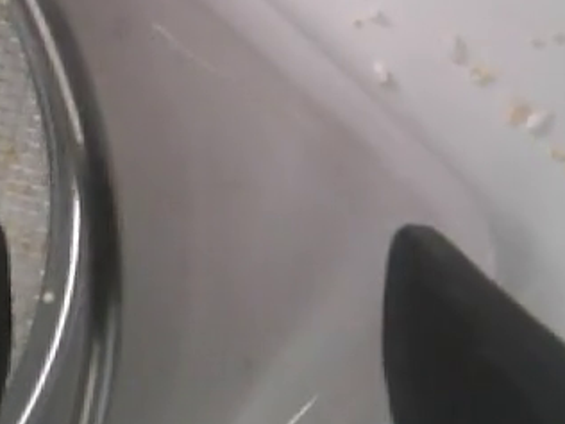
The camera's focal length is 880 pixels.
Could you estimate how far the spot at pixel (278, 206) is from the camera? 168 millimetres
How much farther from the viewer is the spot at pixel (72, 403) than the spot at pixel (422, 331)? 55 millimetres
Depth estimate for the spot at pixel (18, 63), please. 153 millimetres
Would you say the spot at pixel (376, 283) lies more than 110 millimetres from where the camera is? yes
The spot at pixel (376, 283) is how far from the spot at pixel (340, 126)? 33 millimetres
How far would I have to move to get from the spot at pixel (72, 403) to the spot at pixel (278, 206) in a straight line? 55 millimetres
What's the depth to the spot at pixel (340, 126)? 161 millimetres
Please determine how far apart the spot at pixel (422, 331) and the spot at pixel (199, 344) are. 66 millimetres
